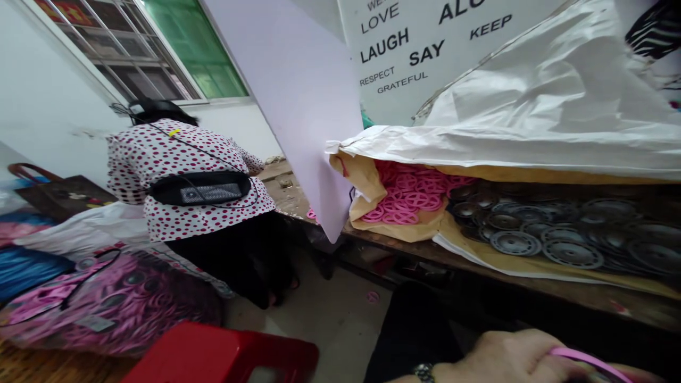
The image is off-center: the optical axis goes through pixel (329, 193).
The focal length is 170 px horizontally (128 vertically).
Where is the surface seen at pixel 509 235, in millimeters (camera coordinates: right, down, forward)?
(351, 109, 331)

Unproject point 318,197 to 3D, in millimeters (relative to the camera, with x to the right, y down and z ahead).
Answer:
(-26, 10, 369)

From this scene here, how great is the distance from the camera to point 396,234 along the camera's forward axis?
40.9 cm

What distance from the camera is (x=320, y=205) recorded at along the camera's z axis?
37.0 cm

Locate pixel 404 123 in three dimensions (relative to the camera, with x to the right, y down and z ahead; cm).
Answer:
(58.9, -74.4, 135.4)

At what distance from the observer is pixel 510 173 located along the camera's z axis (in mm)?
322

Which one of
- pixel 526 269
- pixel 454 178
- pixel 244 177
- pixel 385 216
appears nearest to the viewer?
pixel 526 269

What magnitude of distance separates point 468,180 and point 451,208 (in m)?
0.16

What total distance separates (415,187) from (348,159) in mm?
297

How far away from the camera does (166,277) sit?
0.83 m

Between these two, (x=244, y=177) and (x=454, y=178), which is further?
(x=244, y=177)

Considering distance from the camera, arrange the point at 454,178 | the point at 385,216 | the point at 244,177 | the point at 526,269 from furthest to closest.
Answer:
the point at 244,177 → the point at 454,178 → the point at 385,216 → the point at 526,269

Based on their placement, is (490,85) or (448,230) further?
(490,85)

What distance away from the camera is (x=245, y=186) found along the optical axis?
62.0cm

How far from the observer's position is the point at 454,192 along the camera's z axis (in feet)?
1.67

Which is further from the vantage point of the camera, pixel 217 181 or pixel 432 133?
pixel 217 181

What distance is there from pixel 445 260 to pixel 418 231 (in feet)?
0.29

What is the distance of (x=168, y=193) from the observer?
1.609 ft

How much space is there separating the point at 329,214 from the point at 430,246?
9.57 inches

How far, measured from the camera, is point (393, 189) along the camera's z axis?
0.57 metres

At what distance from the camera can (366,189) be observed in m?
0.43

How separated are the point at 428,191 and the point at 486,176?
19.7 centimetres

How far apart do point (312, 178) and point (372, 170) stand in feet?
0.56
